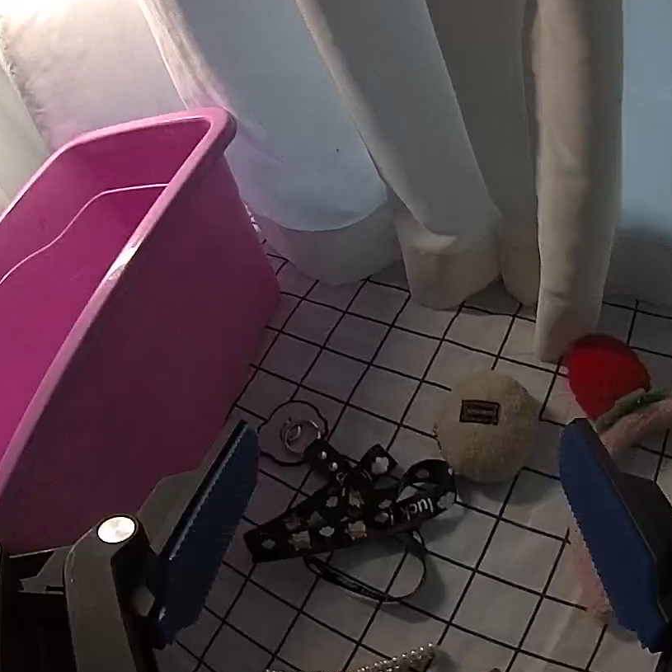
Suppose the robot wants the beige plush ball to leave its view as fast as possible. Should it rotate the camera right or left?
Left
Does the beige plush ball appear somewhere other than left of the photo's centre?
Yes
